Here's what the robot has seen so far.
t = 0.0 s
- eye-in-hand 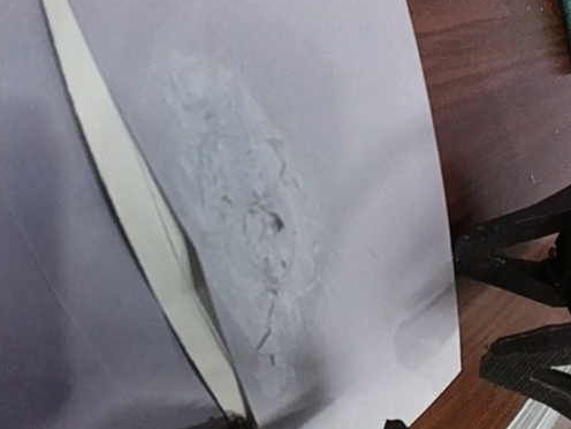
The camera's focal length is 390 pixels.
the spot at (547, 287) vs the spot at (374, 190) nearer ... the spot at (374, 190)
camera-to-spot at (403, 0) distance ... 4 in
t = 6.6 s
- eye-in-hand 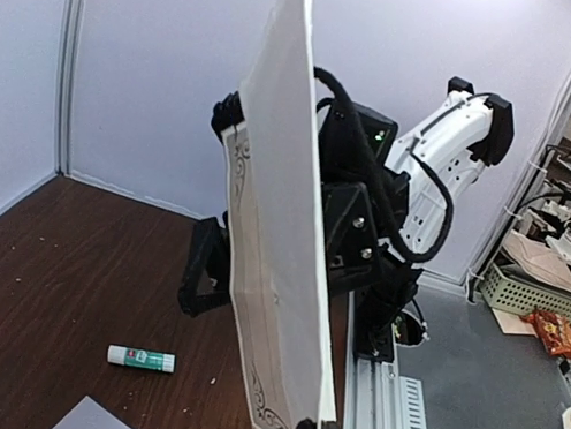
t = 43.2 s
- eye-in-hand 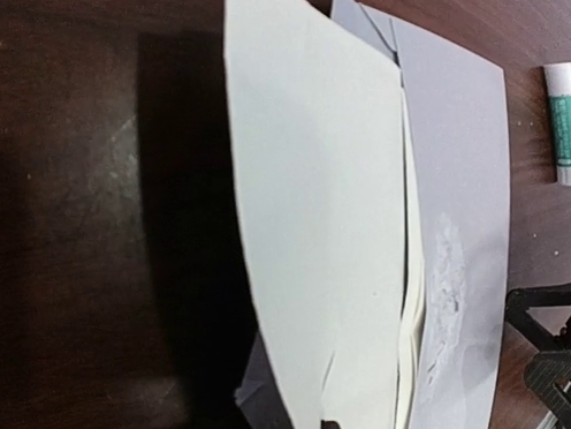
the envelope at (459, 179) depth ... 6 in
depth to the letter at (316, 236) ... 4 in
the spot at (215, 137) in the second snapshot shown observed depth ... 30 in
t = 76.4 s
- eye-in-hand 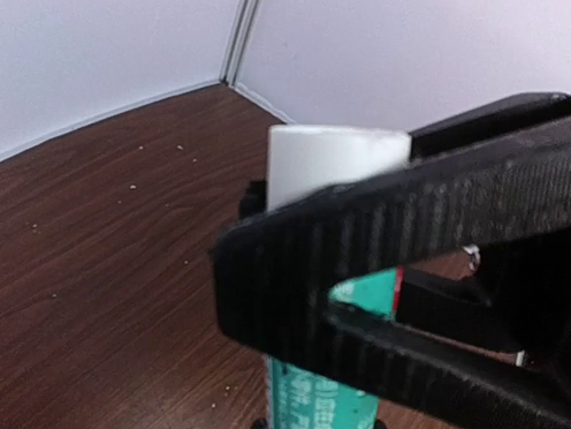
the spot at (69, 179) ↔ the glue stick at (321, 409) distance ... 20 in
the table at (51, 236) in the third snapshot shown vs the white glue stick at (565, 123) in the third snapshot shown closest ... the table
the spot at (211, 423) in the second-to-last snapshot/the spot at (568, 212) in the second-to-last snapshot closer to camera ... the spot at (211, 423) in the second-to-last snapshot
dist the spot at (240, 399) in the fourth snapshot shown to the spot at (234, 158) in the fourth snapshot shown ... 14 in
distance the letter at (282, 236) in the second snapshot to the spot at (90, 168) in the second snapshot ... 35 in
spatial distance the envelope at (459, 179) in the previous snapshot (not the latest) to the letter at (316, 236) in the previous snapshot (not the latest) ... 4 in
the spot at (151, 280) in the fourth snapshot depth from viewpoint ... 15 in
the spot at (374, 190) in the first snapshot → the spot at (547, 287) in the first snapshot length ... 4 in
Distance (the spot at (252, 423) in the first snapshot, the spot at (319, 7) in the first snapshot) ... 4 in
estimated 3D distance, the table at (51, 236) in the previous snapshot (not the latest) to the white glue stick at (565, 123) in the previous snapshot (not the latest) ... 11 in
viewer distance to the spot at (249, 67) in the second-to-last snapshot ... 3 in
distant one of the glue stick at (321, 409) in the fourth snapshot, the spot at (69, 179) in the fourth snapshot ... the spot at (69, 179) in the fourth snapshot
